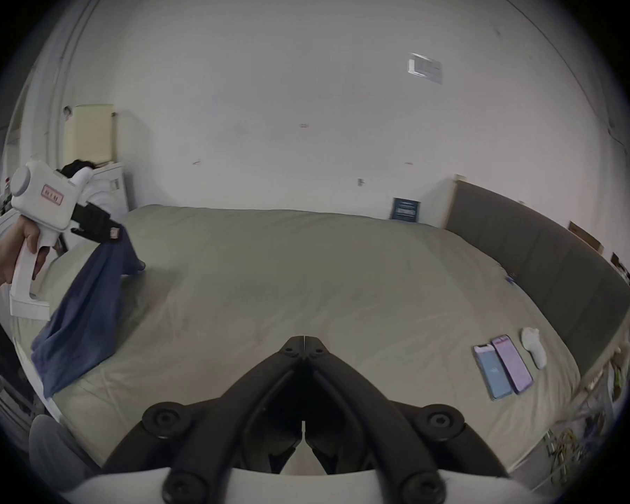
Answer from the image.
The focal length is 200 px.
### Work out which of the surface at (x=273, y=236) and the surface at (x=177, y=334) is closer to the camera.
the surface at (x=177, y=334)

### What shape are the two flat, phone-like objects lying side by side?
They are rectangular.

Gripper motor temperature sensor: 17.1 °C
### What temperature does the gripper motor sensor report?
The gripper motor sensor reports 17.1 °C.

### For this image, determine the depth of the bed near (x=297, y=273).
around 0.531 meters

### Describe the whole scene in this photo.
A bed with a plain greenish-beige sheet stands against a pale wall, with a dark padded headboard on the right. On the left, a hand holds a white gripper device that is gripping a dark blue cloth, while two phone-like objects and a small white item lie on the right side of the bed. The black jaws of another gripper are in the foreground.

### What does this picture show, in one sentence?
It shows a fisheye view over a bed, with a hand-held white gripper lifting a blue cloth at the left and black gripper jaws in the foreground.

